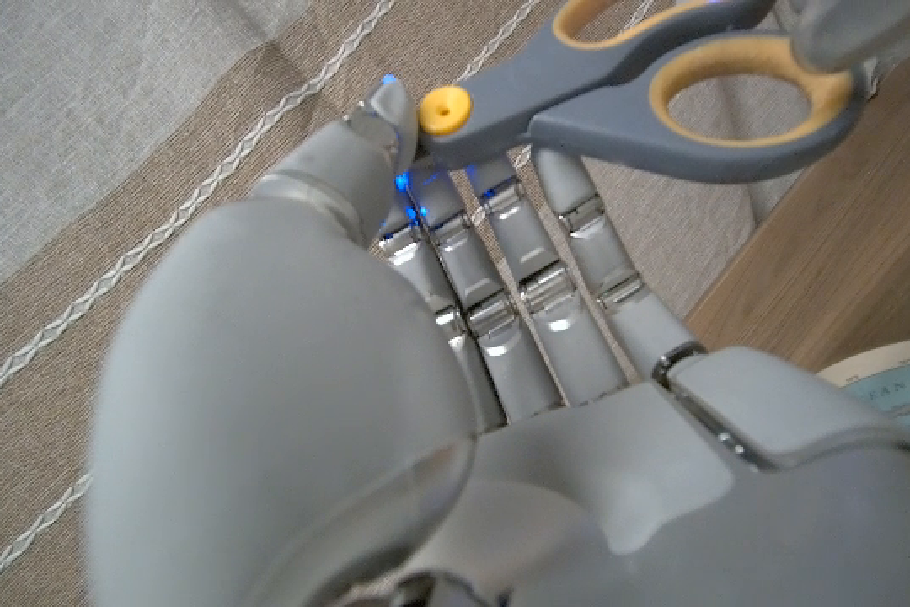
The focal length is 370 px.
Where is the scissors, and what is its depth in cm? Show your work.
Location: (577, 95)
Edges: (430, 91), (865, 91)
Span in the image = 865 - 430 = 435 px
True span ~ 10.8 cm
Distance from the camera = focal length * true span / span in the image = 370 * 10.8 / 435 = 9.2 cm
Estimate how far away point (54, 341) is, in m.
0.342
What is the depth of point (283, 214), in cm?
6.3
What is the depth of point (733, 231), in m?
0.539
